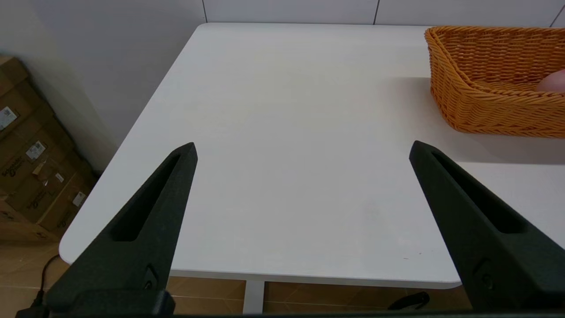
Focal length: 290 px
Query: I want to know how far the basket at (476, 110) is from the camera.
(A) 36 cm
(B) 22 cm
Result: (A) 36 cm
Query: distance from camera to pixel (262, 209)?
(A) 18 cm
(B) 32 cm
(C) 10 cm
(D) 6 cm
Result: (B) 32 cm
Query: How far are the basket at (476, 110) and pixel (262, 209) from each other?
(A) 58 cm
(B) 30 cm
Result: (B) 30 cm
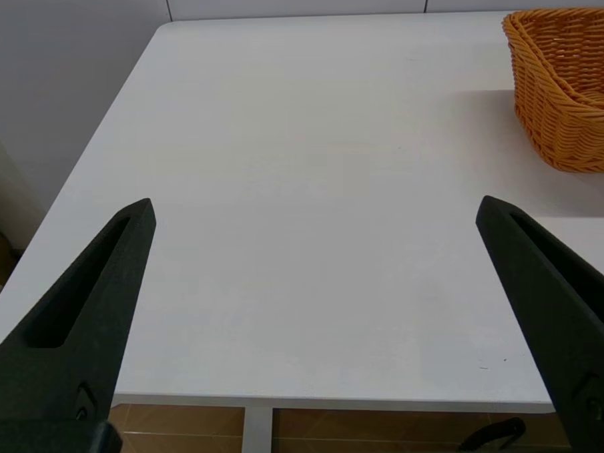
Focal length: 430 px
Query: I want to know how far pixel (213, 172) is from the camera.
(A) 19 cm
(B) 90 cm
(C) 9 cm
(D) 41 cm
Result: (D) 41 cm
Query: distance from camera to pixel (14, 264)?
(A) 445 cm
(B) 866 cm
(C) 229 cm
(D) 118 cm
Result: (D) 118 cm
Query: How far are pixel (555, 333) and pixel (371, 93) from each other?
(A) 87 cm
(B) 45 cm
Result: (B) 45 cm
